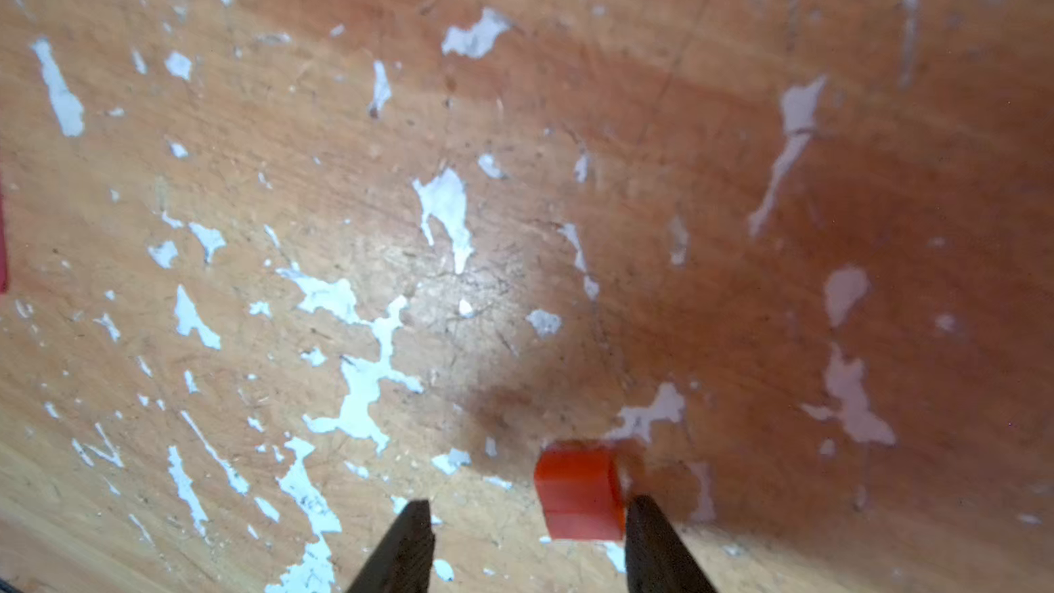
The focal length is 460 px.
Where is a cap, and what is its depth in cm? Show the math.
Location: (581, 491)
Edges: (579, 443), (579, 541)
Size in pixels = 541 − 443 = 98 px
Real size ≈ 2.1 cm
Depth = focal length × real size / size in pixels = 460 × 2.1 / 98 = 9.9 cm
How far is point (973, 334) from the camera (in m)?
0.07
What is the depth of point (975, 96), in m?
0.06
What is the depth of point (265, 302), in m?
0.11
